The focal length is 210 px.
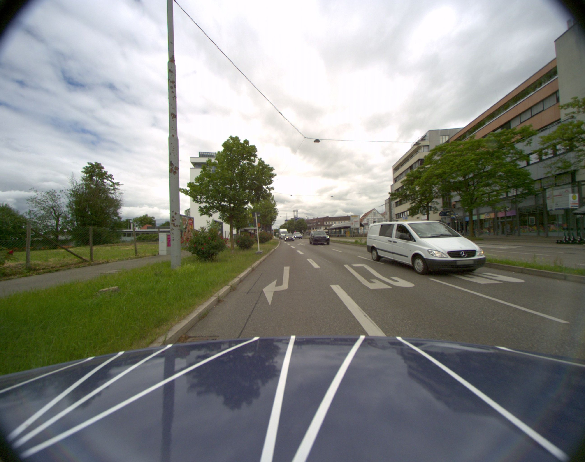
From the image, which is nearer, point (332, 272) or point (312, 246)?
point (332, 272)

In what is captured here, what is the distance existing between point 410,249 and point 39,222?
45540mm

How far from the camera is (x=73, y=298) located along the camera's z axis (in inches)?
183

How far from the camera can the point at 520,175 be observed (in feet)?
71.0

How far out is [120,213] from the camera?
38797 millimetres

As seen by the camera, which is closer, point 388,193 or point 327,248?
point 327,248

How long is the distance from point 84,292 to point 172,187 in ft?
14.4

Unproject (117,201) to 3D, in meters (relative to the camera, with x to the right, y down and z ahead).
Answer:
(-33.55, -6.06, 39.22)

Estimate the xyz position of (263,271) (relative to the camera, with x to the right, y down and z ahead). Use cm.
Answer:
(-132, 167, 909)

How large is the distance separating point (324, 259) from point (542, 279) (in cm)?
846

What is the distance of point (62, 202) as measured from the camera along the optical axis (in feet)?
99.5

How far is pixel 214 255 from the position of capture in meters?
9.86

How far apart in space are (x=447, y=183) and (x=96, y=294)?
119ft

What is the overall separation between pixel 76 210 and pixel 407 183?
165 feet

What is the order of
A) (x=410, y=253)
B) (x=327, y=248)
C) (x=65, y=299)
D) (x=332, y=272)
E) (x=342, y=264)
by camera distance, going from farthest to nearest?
(x=327, y=248)
(x=342, y=264)
(x=332, y=272)
(x=410, y=253)
(x=65, y=299)

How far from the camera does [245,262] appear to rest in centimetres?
1115

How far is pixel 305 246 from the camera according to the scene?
24289mm

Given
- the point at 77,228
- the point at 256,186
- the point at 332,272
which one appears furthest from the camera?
the point at 77,228

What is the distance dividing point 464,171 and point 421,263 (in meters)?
22.1

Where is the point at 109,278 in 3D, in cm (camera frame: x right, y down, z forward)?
(-617, 151, 687)

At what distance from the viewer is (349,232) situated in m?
65.3

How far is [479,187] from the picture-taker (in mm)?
26212

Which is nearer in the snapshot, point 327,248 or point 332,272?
point 332,272
